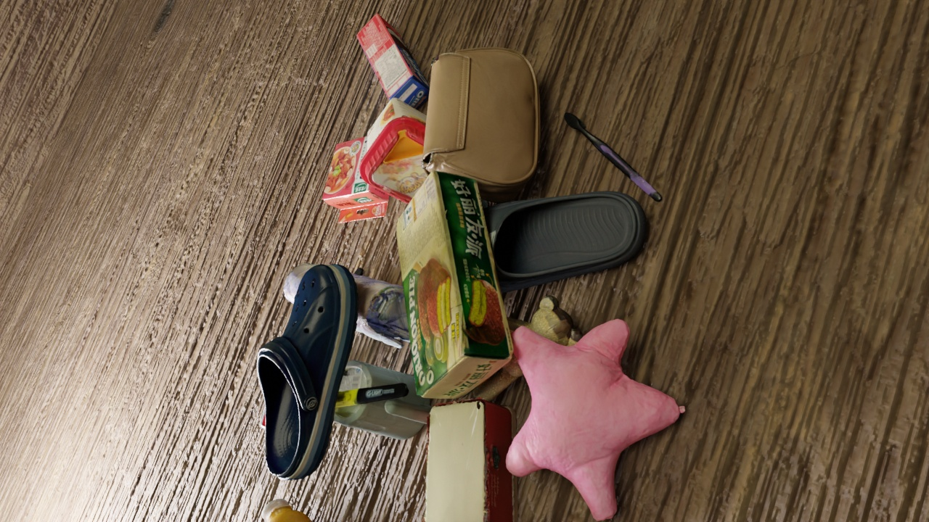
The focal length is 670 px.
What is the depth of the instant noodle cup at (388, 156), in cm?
96.2
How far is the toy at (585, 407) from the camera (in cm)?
65.9
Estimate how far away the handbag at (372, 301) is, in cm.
88.2
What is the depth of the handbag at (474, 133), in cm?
85.9
